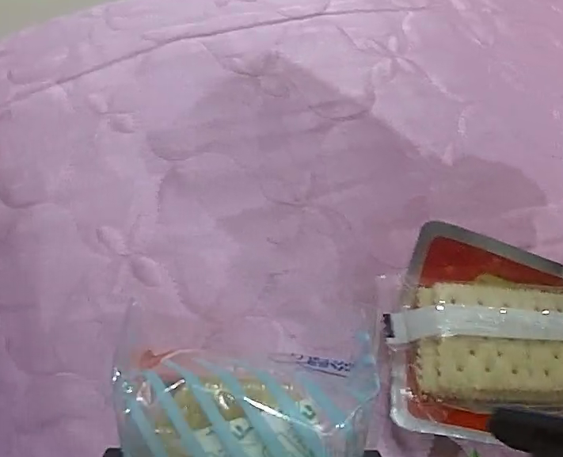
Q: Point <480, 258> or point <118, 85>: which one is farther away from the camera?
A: point <118, 85>
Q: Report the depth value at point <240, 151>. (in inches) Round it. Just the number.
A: 7
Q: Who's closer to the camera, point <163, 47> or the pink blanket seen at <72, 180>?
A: pink blanket seen at <72, 180>
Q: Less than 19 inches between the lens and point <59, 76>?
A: Yep.
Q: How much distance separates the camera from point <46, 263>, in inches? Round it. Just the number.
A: 6
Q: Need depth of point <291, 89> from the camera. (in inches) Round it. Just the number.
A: 8
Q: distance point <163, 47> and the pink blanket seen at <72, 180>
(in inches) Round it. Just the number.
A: 3
